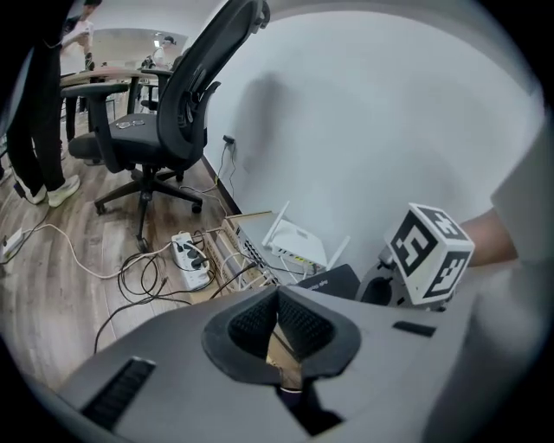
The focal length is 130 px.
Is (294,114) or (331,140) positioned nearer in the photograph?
(331,140)

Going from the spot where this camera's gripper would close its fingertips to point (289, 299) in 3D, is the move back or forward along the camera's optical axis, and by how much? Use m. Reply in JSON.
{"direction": "back", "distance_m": 0.025}

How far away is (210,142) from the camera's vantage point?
1.02m

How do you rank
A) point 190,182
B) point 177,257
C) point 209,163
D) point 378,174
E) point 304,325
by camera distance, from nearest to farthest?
point 304,325 < point 378,174 < point 177,257 < point 190,182 < point 209,163

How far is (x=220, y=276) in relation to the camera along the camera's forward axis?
453mm

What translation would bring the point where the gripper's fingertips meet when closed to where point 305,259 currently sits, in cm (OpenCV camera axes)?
(6.9, 4.6, 22.0)

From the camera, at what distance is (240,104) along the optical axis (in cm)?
66.3

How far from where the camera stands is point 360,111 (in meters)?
0.29

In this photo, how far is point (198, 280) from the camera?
1.304 ft

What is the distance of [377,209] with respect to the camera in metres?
0.34

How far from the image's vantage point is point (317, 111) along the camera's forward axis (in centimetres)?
38.7

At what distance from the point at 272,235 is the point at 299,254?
0.08 m

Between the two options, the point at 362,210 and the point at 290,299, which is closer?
the point at 290,299

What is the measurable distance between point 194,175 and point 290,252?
3.746 ft

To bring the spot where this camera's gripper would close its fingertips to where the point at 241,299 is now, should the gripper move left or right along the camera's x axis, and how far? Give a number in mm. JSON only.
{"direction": "left", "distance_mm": 31}

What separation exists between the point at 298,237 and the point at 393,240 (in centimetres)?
25.7

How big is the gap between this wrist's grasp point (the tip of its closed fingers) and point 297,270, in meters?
0.23

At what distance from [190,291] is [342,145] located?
0.72 meters

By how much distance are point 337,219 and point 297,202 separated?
175 mm

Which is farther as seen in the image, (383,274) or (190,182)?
(190,182)

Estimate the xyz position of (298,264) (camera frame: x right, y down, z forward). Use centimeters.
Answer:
(5.8, 11.6, 33.8)

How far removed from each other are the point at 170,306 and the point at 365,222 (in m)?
0.79

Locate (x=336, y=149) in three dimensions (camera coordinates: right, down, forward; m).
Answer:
(0.200, -0.242, 0.384)

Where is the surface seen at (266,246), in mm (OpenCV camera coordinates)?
(-27, 65, 336)

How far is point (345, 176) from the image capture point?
1.265ft

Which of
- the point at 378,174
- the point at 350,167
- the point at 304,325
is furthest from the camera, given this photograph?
the point at 350,167

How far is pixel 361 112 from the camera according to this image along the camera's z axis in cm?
29.6
